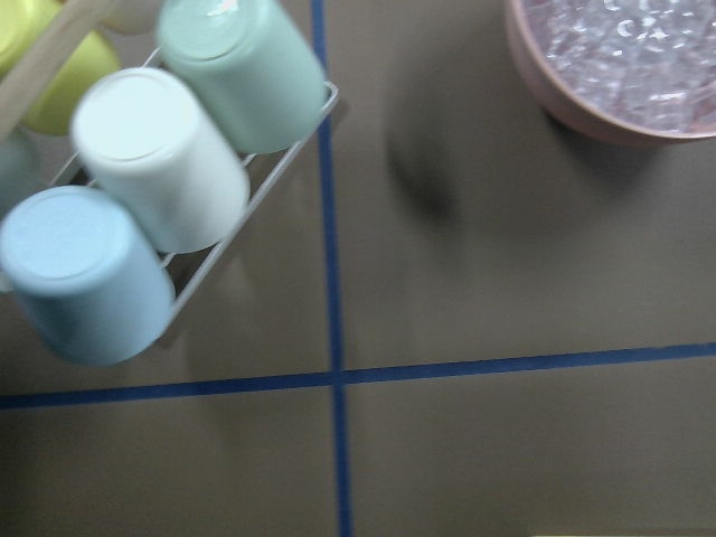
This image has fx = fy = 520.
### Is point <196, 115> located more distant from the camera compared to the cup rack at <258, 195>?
No

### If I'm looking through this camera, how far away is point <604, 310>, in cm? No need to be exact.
38 cm

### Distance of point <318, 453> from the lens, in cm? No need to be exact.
38 cm

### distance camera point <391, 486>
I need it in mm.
374 mm

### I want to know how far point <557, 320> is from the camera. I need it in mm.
381 mm

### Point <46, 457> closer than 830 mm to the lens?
Yes

